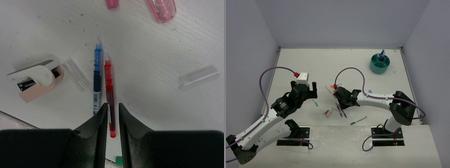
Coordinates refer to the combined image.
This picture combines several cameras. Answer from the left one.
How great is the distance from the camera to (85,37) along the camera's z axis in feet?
0.520

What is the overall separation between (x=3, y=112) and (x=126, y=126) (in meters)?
0.227

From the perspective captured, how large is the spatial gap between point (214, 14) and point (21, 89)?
0.232 meters

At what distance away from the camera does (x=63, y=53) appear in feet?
0.553

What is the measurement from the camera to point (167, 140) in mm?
33

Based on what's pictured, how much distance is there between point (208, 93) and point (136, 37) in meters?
0.114

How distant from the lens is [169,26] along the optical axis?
0.145 meters

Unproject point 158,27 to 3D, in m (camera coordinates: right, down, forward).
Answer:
(0.047, -0.063, 0.147)

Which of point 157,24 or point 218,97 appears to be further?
point 218,97

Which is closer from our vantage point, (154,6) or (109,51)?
(154,6)

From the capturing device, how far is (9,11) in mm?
156

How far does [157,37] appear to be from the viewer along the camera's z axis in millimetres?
151

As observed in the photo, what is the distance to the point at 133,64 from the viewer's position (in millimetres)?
165

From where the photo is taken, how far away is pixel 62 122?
0.212 meters

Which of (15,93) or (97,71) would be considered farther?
(15,93)

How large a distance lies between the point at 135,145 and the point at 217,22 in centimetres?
16.0

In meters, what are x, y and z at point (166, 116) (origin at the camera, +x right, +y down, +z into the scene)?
(0.071, 0.042, 0.190)
